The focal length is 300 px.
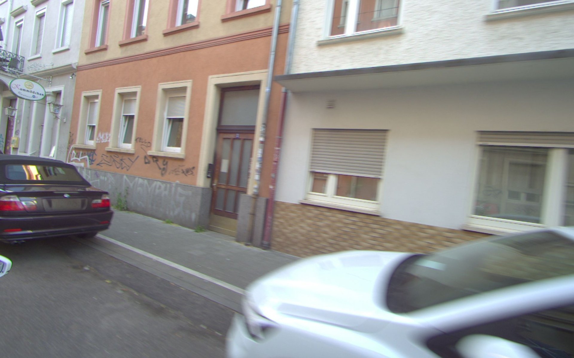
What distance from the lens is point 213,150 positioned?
24.2 feet

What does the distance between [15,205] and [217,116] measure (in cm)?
437

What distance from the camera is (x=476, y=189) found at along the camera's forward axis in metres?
4.34

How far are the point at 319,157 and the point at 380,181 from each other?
1251mm

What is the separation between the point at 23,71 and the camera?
13763mm

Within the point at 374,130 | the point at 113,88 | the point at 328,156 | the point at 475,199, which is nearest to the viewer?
the point at 475,199

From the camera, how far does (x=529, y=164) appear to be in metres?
4.37

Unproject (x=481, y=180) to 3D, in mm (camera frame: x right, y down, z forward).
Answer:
(3036, -105, 4644)

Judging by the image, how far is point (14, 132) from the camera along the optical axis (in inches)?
547

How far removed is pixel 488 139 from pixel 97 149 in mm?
10854

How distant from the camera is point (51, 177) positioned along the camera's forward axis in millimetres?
4709

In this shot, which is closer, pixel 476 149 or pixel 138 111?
pixel 476 149

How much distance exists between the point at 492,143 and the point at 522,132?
367mm

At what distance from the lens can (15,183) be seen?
4.27 meters

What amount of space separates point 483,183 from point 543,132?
3.28 feet

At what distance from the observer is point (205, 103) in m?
7.35

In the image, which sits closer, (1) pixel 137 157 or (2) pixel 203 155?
(2) pixel 203 155

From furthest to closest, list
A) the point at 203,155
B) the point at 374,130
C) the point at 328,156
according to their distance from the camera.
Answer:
the point at 203,155
the point at 328,156
the point at 374,130

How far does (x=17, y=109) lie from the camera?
13873mm

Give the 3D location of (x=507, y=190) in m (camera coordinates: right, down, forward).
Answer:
(3.30, 0.05, 4.45)

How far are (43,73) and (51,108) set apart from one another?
112 inches

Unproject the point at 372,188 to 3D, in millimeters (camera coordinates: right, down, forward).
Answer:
(1557, 31, 5486)

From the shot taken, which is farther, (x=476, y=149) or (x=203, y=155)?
(x=203, y=155)
